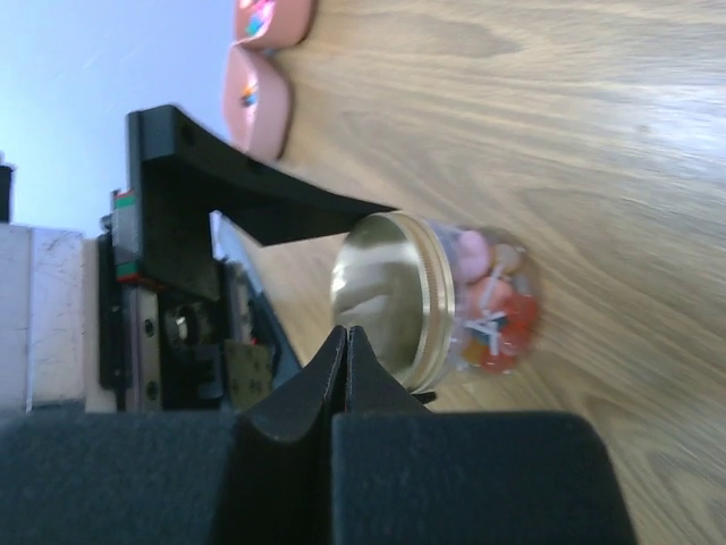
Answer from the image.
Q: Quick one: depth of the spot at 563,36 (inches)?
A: Approximately 7.8 inches
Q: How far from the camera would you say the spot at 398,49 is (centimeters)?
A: Approximately 31.4 centimeters
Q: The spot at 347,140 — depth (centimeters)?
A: Approximately 37.8 centimeters
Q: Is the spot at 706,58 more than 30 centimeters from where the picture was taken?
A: No
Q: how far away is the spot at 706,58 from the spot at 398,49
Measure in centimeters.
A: Approximately 20.7 centimeters
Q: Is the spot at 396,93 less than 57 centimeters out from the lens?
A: Yes
